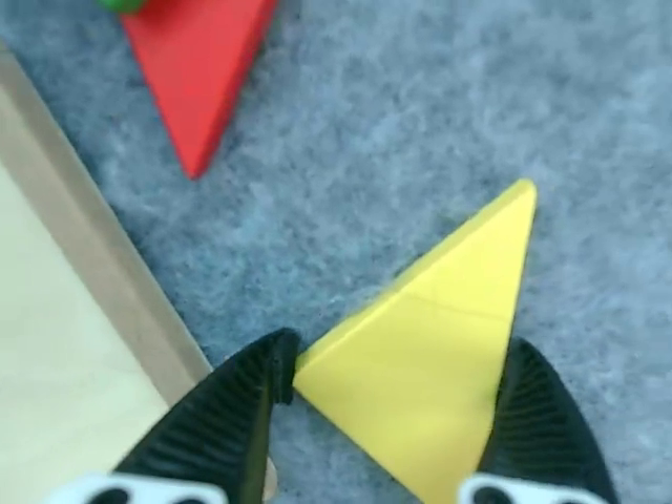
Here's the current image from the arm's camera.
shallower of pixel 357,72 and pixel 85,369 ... pixel 357,72
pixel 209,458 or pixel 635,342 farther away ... pixel 635,342
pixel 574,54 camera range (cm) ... 8.9
